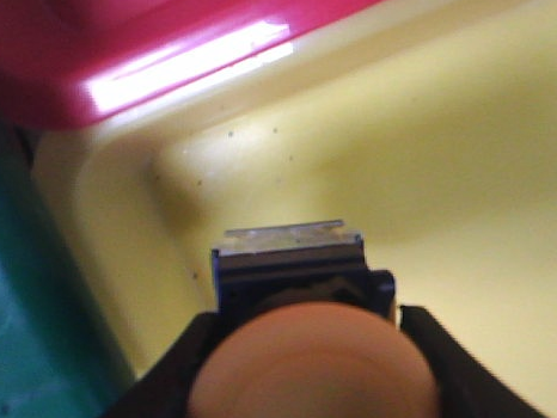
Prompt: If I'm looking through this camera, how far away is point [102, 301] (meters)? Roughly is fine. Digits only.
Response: 0.16

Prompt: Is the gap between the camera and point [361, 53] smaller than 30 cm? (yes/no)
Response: Yes

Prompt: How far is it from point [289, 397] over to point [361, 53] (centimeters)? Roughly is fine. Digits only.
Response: 12

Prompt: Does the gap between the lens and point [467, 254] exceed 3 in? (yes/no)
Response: Yes

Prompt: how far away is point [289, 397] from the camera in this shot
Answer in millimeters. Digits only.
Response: 84

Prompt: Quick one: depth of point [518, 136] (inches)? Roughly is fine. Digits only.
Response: 7

